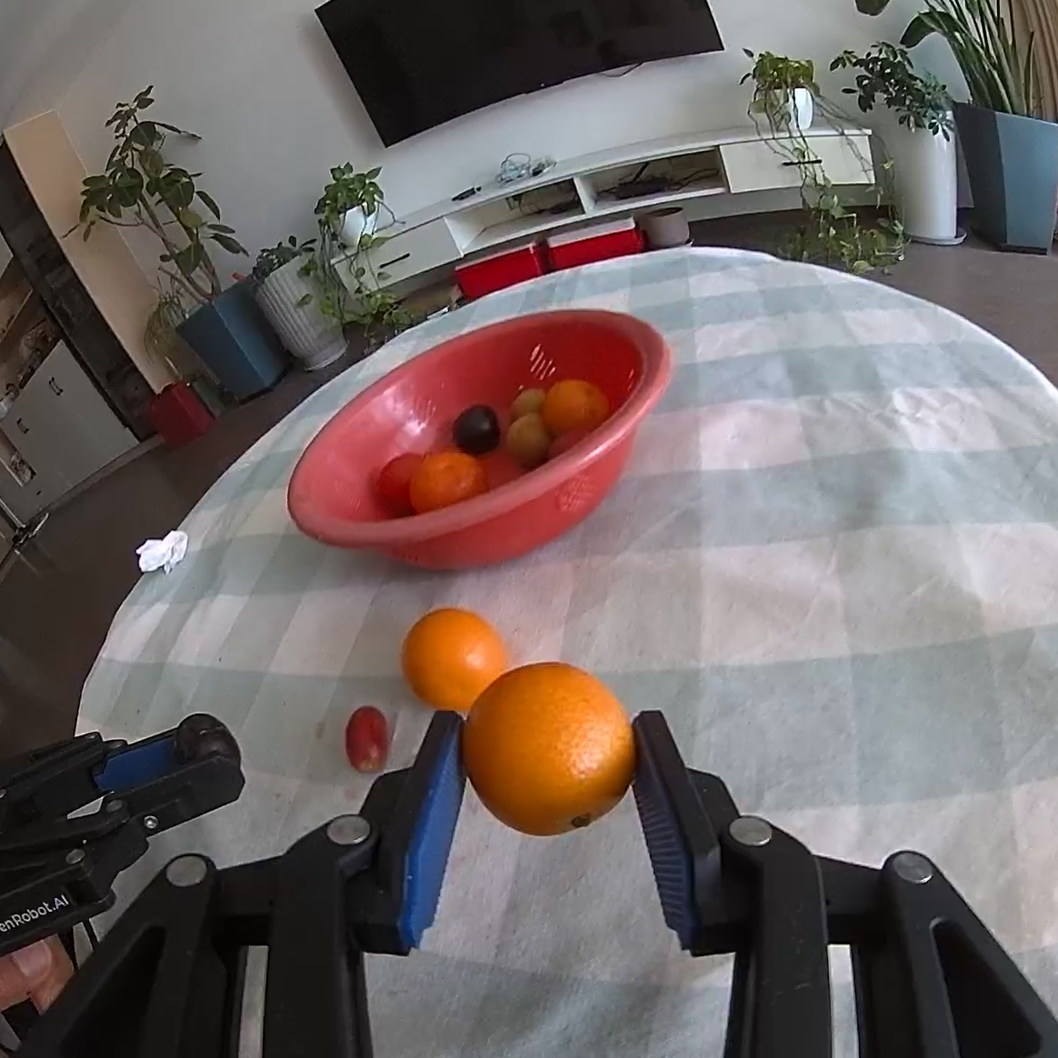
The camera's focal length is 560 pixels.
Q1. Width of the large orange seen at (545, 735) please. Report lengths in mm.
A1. 34

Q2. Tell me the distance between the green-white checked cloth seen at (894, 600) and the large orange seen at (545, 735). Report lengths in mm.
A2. 144

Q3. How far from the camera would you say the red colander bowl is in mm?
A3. 323

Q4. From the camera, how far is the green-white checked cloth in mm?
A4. 172

